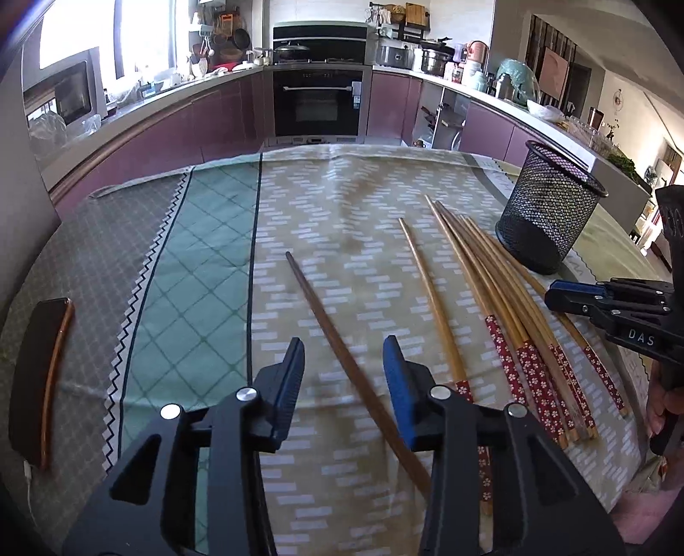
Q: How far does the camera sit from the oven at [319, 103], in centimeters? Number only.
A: 192.2
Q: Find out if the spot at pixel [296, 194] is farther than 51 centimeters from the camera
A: No.
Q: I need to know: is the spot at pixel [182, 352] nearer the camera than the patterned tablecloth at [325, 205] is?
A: Yes.
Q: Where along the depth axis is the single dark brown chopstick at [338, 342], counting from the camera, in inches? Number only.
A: 5.7
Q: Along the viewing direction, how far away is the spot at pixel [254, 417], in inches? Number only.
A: 2.7
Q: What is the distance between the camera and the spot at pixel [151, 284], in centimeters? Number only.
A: 15.9
